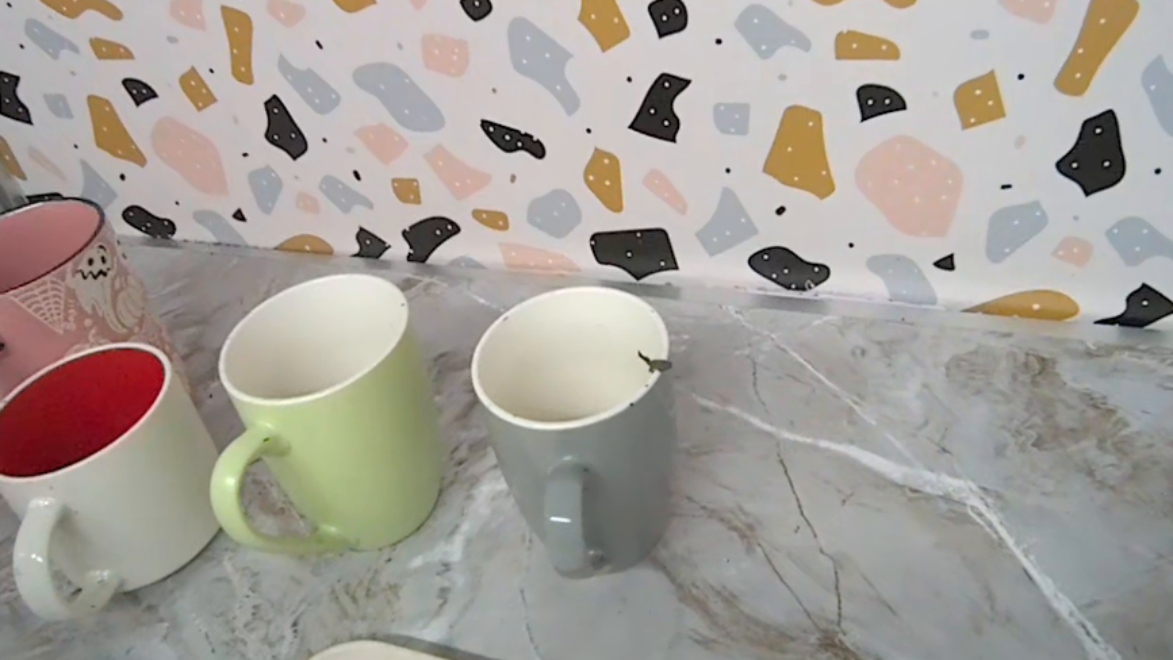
To wedge a folded napkin into the gap between the green mug at (x=336, y=426) and the grey mug at (x=570, y=353), which side of the green mug at (x=336, y=426) should it go against, from the camera's view: left or right?
Right.
Which way should the green mug at (x=336, y=426) be pushed to move it toward the nearest side edge of the photo, left or right?
Left.
Which way, right or left, should the robot turn its wrist to bring the pink mug at (x=38, y=291) to the middle of the picture?
Left.
From the camera's view, which side of the grey mug at (x=570, y=353) should I push, left or right, to slide it away from the pink mug at (x=38, y=291)?
Left.
